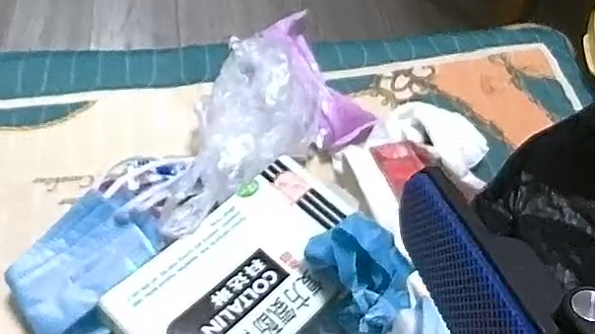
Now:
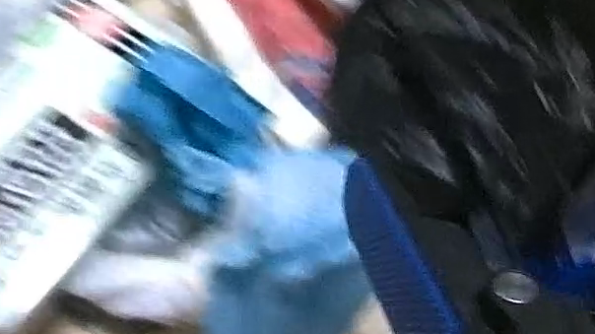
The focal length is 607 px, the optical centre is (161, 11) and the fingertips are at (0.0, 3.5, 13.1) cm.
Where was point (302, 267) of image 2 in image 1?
out of view
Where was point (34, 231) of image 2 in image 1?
out of view
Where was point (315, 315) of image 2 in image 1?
out of view
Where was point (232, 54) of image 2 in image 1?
[385, 217]
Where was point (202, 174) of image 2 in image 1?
[373, 310]
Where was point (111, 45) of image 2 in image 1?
[302, 204]
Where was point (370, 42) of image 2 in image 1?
[494, 223]
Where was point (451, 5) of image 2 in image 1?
[555, 199]
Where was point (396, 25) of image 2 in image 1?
[513, 209]
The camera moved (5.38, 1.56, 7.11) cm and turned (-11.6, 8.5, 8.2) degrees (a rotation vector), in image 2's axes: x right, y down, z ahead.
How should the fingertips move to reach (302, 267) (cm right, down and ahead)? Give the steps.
In image 1: out of view, so can't triangulate
Estimated depth ≈ 14.2 cm
Right of the camera ≈ 3.6 cm
Down from the camera ≈ 6.5 cm
From the fingertips = (right, down, depth) - fingertips = (3.6, 6.5, 14.2) - (0.0, 3.5, 13.1) = (3.6, 3.0, 1.1) cm
Between the fingers? no
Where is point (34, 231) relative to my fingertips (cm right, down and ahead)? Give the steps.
In image 1: out of view, so can't triangulate
Estimated depth ≈ 18.1 cm
Right of the camera ≈ -4.0 cm
Down from the camera ≈ 7.0 cm
From the fingertips = (right, down, depth) - fingertips = (-4.0, 7.0, 18.1) - (0.0, 3.5, 13.1) = (-4.0, 3.5, 5.0) cm
Between the fingers? no
